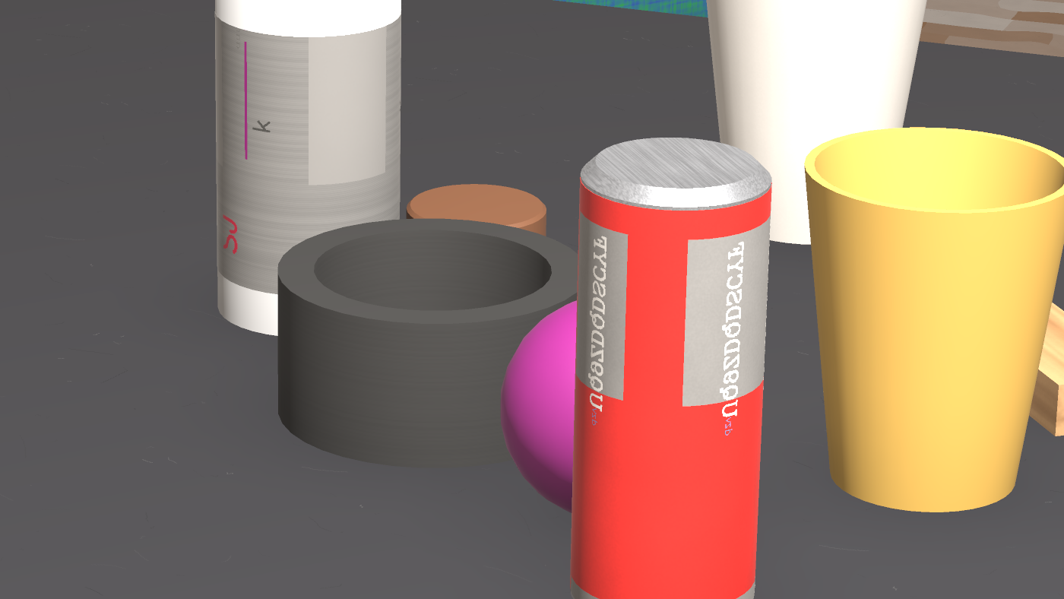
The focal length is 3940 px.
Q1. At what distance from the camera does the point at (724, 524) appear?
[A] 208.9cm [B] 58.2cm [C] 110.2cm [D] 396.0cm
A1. [C] 110.2cm

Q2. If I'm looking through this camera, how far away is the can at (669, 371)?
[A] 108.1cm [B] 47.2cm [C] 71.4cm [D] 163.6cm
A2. [A] 108.1cm

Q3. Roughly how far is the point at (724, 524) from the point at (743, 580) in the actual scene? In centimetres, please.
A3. 2.2cm.

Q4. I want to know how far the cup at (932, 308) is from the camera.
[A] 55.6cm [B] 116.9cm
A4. [B] 116.9cm

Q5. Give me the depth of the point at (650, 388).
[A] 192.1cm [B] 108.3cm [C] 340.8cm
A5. [B] 108.3cm

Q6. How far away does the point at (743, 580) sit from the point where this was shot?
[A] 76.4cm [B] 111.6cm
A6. [B] 111.6cm

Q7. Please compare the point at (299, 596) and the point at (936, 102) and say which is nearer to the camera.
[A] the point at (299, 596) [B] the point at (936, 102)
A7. [A] the point at (299, 596)

